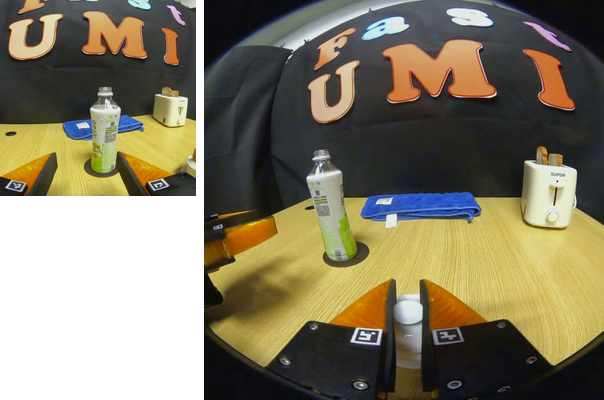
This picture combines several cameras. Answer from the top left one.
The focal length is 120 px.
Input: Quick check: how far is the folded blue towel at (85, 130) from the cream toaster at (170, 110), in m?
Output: 0.412 m
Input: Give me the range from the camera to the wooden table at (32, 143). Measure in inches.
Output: 14.3 in
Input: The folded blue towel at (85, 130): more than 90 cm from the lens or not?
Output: no
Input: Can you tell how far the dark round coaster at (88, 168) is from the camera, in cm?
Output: 25.3 cm
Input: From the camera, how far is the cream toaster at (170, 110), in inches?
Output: 19.8 in
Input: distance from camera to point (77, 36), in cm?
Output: 50.8 cm
